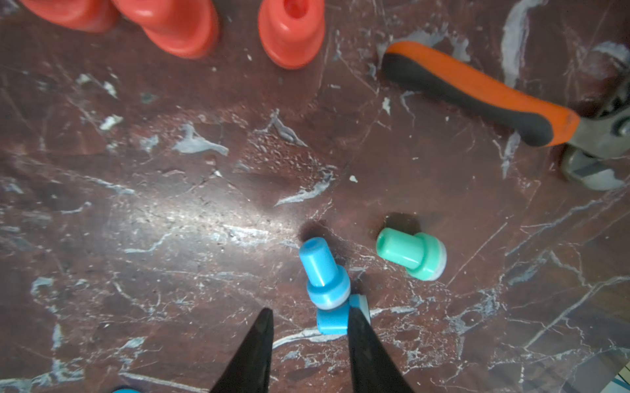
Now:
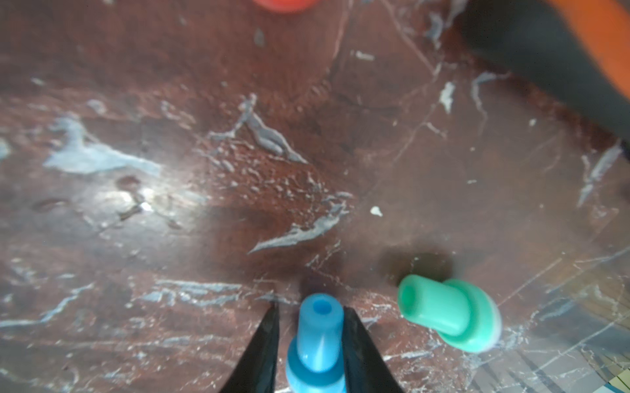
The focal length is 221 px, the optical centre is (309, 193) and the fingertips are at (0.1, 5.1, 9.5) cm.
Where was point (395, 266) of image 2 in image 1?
[372, 222]
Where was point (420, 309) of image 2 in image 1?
[387, 247]
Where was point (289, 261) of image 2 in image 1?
[299, 214]
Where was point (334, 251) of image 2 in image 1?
[328, 207]
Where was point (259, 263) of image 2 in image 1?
[280, 215]
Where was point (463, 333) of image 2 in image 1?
[419, 265]
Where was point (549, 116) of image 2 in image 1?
[457, 114]
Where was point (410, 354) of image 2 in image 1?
[398, 309]
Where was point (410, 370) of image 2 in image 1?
[401, 327]
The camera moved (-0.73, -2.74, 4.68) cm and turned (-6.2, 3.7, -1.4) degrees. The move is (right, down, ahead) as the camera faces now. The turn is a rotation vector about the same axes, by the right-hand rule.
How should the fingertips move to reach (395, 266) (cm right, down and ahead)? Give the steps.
Match in image 1: (372, 222)
Lens distortion: small
Without the rotation = (372, 222) rotated by (6.2, -3.7, 1.4) degrees = (356, 199)
Shift in y = 199 - 266 = -67 px
Pixels from centre = 199 - 193 = 6 px
Depth = (focal length * move down - pixels from centre * move ahead) / shift = (221 * (-2.74) - 6 * 4.68) / (-67) = (-605.54 - 28.08) / (-67) = -633.62 / (-67) = 9.5 cm
Right of the camera: about 3.7 cm
Down from the camera: about 2.9 cm
Offset = (right, down, depth) - fingertips = (3.7, 2.9, 9.5) - (0.1, 5.1, 9.5) = (3.6, -2.2, 0.0) cm
Would the fingertips close on that exact spot? no
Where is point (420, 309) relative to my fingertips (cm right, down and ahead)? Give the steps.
Match in image 1: (387, 247)
Lens distortion: small
Without the rotation = (387, 247) rotated by (6.2, -3.7, 1.4) degrees = (369, 223)
Shift in y = 223 - 309 = -86 px
Pixels from centre = 223 - 193 = 30 px
Depth = (focal length * move down - pixels from centre * move ahead) / shift = (221 * (-2.74) - 30 * 4.68) / (-86) = (-605.54 - 140.4) / (-86) = -745.94 / (-86) = 8.7 cm
Right of the camera: about 4.4 cm
Down from the camera: about 4.3 cm
Offset = (right, down, depth) - fingertips = (4.4, 4.3, 8.7) - (0.1, 5.1, 9.5) = (4.3, -0.8, -0.8) cm
Would the fingertips close on that exact spot? maybe
